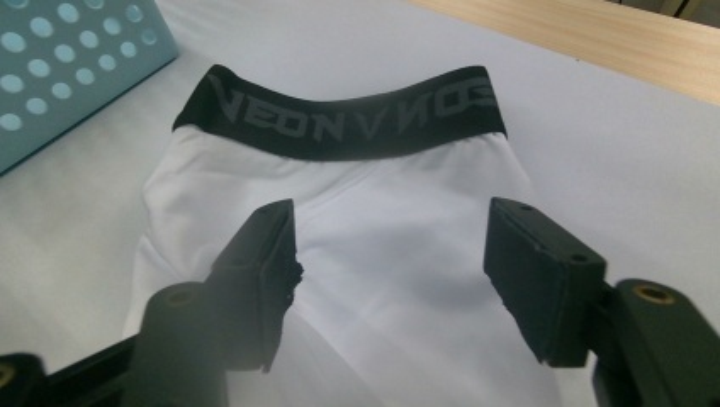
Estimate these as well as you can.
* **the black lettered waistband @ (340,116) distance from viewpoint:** 20 cm
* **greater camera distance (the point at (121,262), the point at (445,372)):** the point at (121,262)
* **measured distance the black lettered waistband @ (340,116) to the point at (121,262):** 13 cm
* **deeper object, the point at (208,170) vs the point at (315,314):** the point at (208,170)
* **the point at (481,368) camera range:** 13 cm
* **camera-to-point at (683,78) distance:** 22 cm
